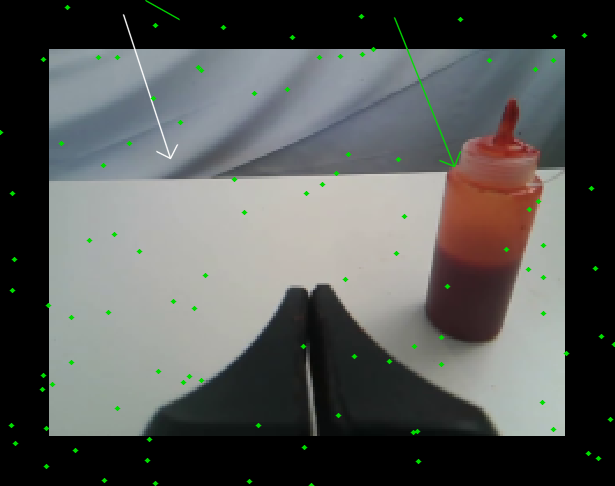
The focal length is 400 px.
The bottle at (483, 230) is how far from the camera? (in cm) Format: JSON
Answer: {"answer_cm": 30.7}
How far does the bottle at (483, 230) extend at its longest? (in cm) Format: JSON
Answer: {"answer_cm": 20.6}
